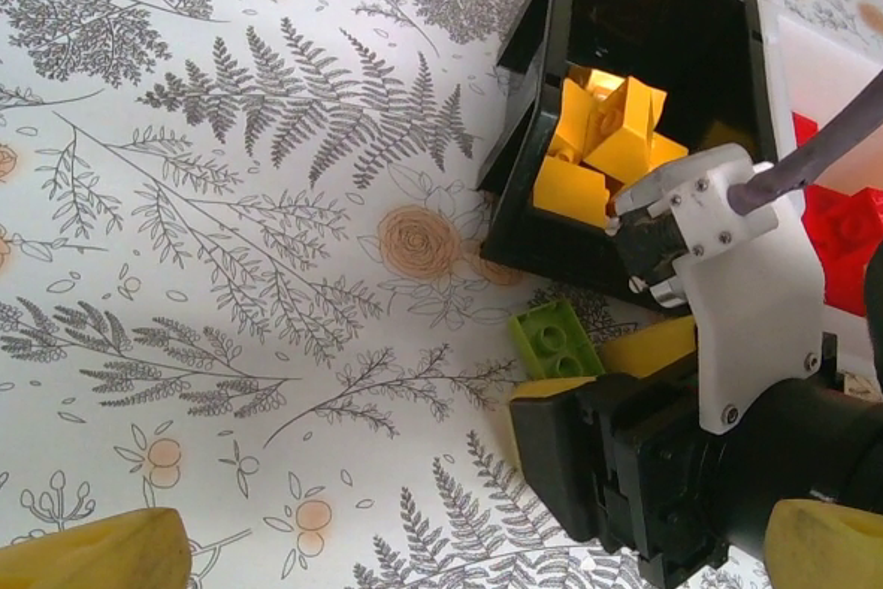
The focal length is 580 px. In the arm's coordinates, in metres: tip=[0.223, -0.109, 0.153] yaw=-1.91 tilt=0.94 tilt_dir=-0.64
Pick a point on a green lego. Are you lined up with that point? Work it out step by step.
Green lego: pixel (553, 340)
Spot straight below the gripper: (336, 561)
Gap right in the image ≈ 0.092 m
Gap up in the image ≈ 0.095 m
Image right, in the arm's axes = (cos(yaw), sin(yaw)) = (cos(-1.91), sin(-1.91)) = (-0.333, -0.943)
Image up, in the arm's axes = (-sin(yaw), cos(yaw)) = (0.943, -0.333)
Move = gap right · image right + gap up · image up = 0.092 · (-0.333, -0.943) + 0.095 · (0.943, -0.333) = (0.059, -0.118) m
Goal = tip + move = (0.223, -0.109) + (0.059, -0.118) = (0.282, -0.227) m
Distance to move = √(0.059² + (-0.118)²) = 0.132 m
Lined up (within 0.02 m)? 0.132 ≥ 0.02, so no
